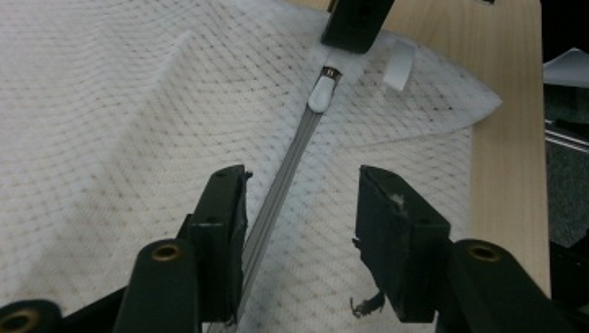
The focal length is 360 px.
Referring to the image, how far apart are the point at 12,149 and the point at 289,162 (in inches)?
5.15

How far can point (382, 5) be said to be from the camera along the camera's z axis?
0.167m

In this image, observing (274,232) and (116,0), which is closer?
(274,232)

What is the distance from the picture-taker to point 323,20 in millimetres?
212

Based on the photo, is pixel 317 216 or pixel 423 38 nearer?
pixel 317 216

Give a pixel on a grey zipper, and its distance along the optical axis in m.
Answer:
[279,183], 0.167 m

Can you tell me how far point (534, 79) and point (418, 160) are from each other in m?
0.111

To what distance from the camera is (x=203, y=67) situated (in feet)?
0.651

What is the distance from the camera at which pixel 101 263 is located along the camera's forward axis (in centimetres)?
13.8

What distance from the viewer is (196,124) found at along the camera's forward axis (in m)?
0.178

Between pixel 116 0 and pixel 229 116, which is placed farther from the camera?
pixel 116 0

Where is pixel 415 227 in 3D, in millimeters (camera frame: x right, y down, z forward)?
(25, 13, 75)

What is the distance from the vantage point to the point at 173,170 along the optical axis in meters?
0.163

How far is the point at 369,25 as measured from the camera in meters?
0.175

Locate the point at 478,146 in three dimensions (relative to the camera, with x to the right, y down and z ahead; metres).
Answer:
(0.098, -0.011, 0.195)

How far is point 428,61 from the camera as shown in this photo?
20.5 cm

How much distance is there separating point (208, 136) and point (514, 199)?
155 mm

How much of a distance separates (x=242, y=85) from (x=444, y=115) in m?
0.112
